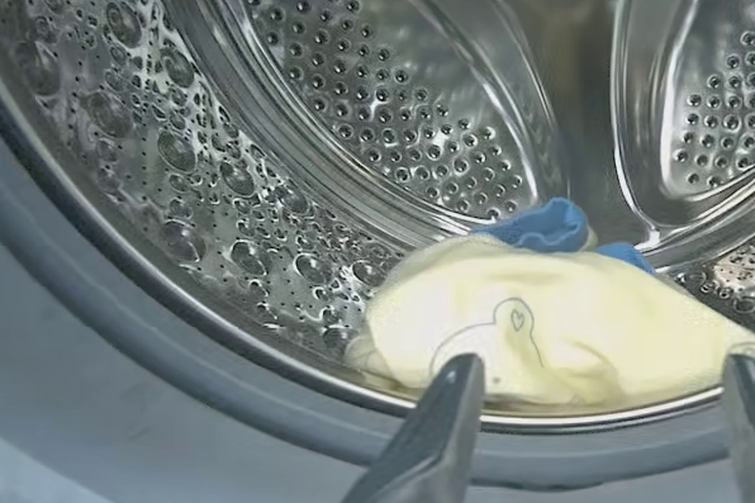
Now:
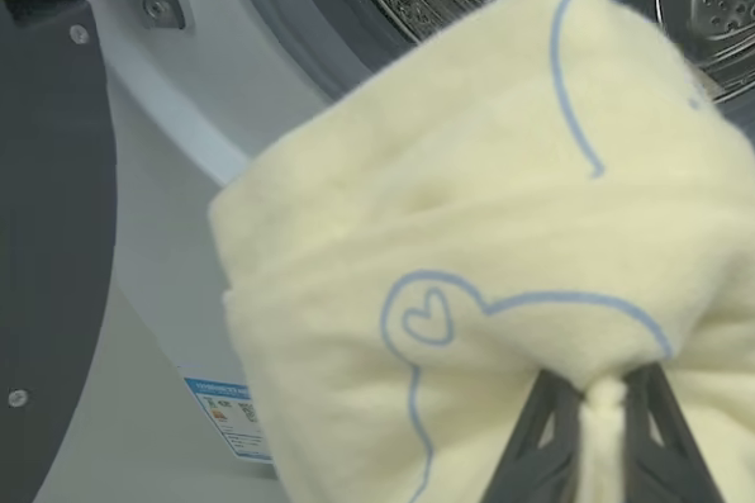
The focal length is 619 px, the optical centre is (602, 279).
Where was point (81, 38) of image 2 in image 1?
out of view
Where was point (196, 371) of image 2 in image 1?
out of view
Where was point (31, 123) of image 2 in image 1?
out of view
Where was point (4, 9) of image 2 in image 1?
out of view
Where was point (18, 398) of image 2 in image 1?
out of view
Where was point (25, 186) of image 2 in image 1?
out of view
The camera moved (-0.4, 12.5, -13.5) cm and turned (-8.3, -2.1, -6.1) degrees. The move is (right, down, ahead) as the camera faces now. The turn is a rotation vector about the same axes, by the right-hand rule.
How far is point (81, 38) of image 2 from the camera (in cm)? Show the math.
In image 1: out of view, so can't triangulate
Depth ≈ 23.3 cm
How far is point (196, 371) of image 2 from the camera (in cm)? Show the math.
In image 1: out of view, so can't triangulate
Depth ≈ 42.7 cm
